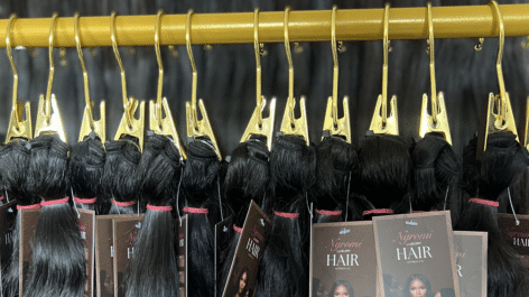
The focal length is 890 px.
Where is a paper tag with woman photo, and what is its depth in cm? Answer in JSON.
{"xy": [417, 276], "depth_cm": 61.3}
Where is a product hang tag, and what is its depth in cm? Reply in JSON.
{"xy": [244, 271], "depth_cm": 63.2}
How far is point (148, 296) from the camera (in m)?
0.633
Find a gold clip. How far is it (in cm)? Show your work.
Location: (497, 100)
Edges: (480, 158), (495, 0)
Span in the image = sqrt((495 - 480)^2 + (158 - 0)^2) = 159 px
Actual span: about 11.6 cm
Depth = focal length * actual span / span in the image = 890 * 11.6 / 159 = 64.9 cm
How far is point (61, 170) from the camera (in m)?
0.653
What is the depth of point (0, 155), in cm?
66.2
